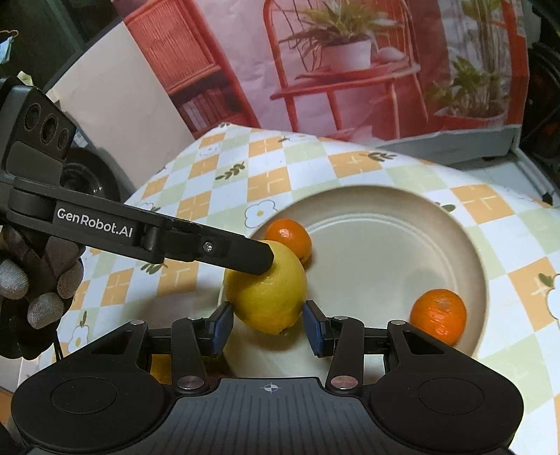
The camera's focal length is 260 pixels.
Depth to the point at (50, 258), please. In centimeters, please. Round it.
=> ~12 centimeters
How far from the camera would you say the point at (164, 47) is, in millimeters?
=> ~521 millimeters
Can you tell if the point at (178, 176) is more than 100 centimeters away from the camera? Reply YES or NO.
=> NO
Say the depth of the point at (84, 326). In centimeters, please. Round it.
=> ~28 centimeters
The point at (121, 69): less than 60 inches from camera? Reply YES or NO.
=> YES
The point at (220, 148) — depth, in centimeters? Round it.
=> ~45 centimeters
